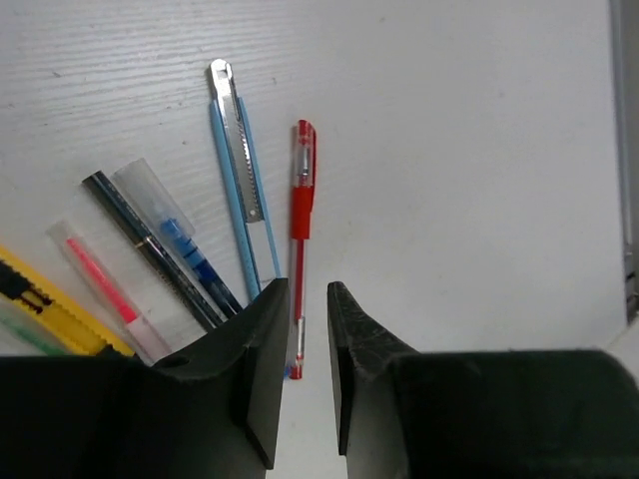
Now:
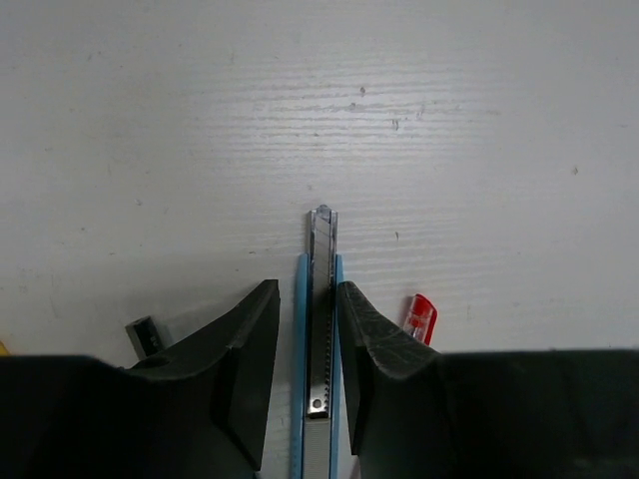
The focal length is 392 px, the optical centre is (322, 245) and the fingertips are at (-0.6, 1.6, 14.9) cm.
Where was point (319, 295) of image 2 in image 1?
[233, 129]
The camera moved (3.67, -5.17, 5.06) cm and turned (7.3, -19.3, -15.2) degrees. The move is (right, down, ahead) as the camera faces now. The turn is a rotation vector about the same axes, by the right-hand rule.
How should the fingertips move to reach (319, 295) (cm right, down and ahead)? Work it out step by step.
In image 1: (233, 129)
Lens distortion: small
Without the rotation = (233, 129) rotated by (-7.3, 19.3, 15.2) degrees = (392, 181)
Parallax in y = 181 - 295 = -114 px
Pixels from centre = 181 - 245 = -64 px
Depth = (focal length * move down - pixels from centre * move ahead) / parallax = (392 * (-5.17) - (-64) * 5.06) / (-114) = (-2026.64 - (-323.84)) / (-114) = -1702.8 / (-114) = 14.9 cm
Right of the camera = (x - centre x) * depth / focal length = (319 - 322) * 14.9 / 392 = -0.1 cm
Down from the camera = (y - centre y) * depth / focal length = (295 - 245) * 14.9 / 392 = 1.9 cm
Offset = (right, down, depth) - fingertips = (-0.1, 1.9, 14.9) - (-0.6, 1.6, 14.9) = (0.5, 0.3, 0.0) cm
Is that point where the fingertips would close? yes
